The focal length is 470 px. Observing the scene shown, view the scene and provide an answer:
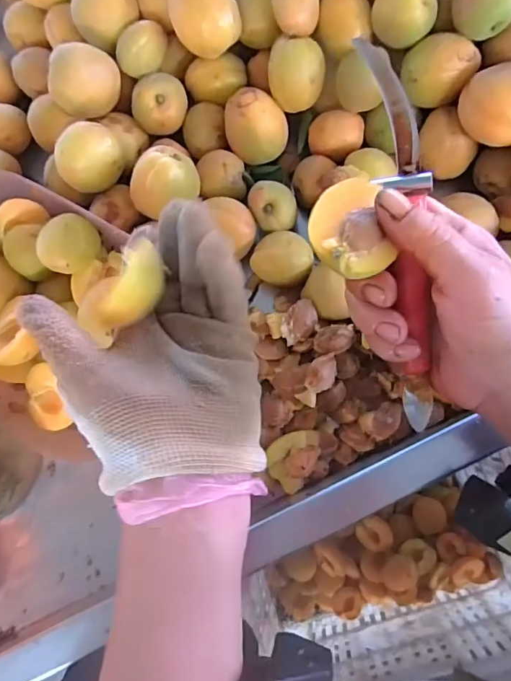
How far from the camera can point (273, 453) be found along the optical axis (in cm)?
33.3

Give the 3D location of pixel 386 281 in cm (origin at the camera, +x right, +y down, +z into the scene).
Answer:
(6.6, -2.9, 23.4)

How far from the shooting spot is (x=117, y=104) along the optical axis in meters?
0.382

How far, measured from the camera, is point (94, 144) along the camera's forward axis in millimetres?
345

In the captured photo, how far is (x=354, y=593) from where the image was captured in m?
0.649

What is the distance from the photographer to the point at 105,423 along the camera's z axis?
212 mm

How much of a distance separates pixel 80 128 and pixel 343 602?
25.67 inches

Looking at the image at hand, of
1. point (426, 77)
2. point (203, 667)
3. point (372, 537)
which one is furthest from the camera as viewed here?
point (372, 537)

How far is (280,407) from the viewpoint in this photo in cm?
33.8

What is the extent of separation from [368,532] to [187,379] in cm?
51.2

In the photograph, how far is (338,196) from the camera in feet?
0.748

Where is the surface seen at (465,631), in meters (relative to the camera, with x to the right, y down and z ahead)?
(0.245, 0.339, 0.521)

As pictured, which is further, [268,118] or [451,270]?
[268,118]

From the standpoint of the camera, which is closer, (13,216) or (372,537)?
(13,216)

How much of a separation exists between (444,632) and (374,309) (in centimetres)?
49.4

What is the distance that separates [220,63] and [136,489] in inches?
12.46

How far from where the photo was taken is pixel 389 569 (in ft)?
2.034

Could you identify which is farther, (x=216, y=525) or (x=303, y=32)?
(x=303, y=32)

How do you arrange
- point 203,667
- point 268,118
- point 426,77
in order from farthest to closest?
point 268,118 → point 426,77 → point 203,667

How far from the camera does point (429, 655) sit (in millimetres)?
499

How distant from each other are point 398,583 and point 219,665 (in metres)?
0.493

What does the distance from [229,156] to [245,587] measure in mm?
481

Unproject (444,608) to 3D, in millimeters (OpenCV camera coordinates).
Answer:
(249, 353, 591)
